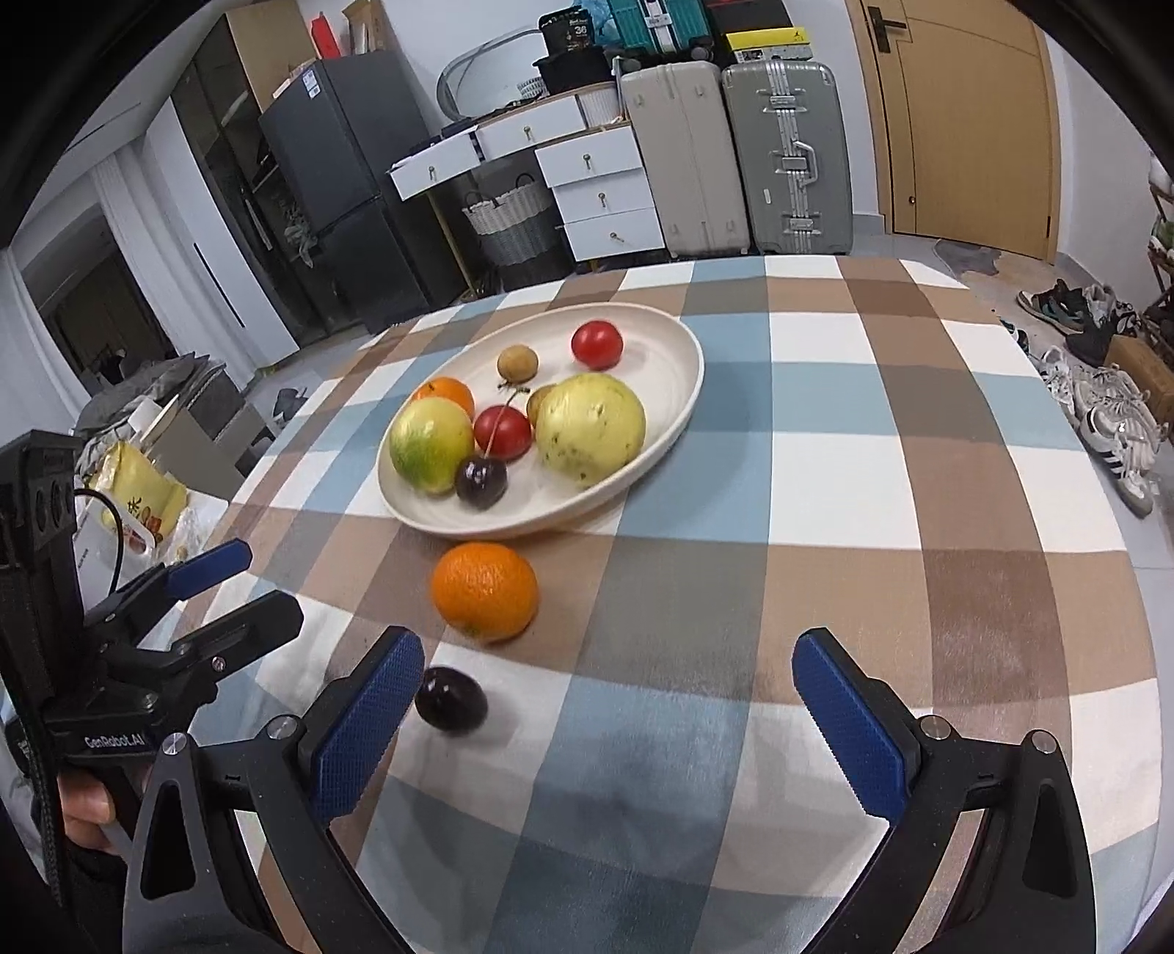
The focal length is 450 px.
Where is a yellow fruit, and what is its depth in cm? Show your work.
Pixel: (591, 430)
Edges: (537, 453), (640, 401)
Size in pixels = sqrt((640 - 537)^2 + (453 - 401)^2) = 115 px
Physical size: about 5.7 cm
Distance from the camera = focal length * physical size / size in pixels = 450 * 5.7 / 115 = 22.3 cm
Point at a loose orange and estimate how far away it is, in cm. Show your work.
Pixel: (485, 591)
Edges: (438, 561), (533, 620)
Size in pixels = sqrt((533 - 438)^2 + (620 - 561)^2) = 112 px
Physical size: about 4.9 cm
Distance from the camera = focal length * physical size / size in pixels = 450 * 4.9 / 112 = 19.7 cm
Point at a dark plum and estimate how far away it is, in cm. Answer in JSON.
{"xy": [450, 698], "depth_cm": 16.7}
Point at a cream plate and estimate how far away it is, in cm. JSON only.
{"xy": [529, 525], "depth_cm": 21.2}
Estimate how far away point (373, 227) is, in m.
1.682
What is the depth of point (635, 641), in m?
0.188
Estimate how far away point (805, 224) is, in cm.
131.1
